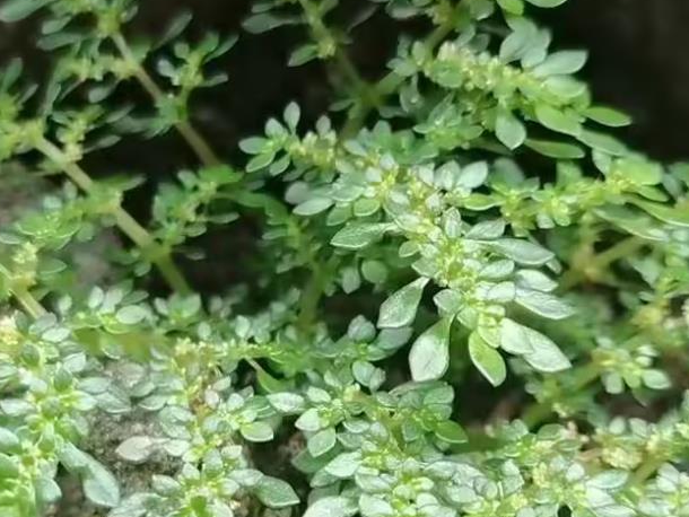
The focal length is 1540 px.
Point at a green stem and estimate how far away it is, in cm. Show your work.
Pixel: (120, 217)
Edge pixels: (38, 138), (190, 291)
Size in the image = √((190 - 38)² + (291 - 138)²) = 216 px
Real size ≈ 2.8 cm
Depth = focal length · real size / size in the image = 1540 · 2.8 / 216 = 20.0 cm
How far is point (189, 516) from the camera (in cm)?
15.0
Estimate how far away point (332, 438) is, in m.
0.161
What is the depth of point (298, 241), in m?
0.194
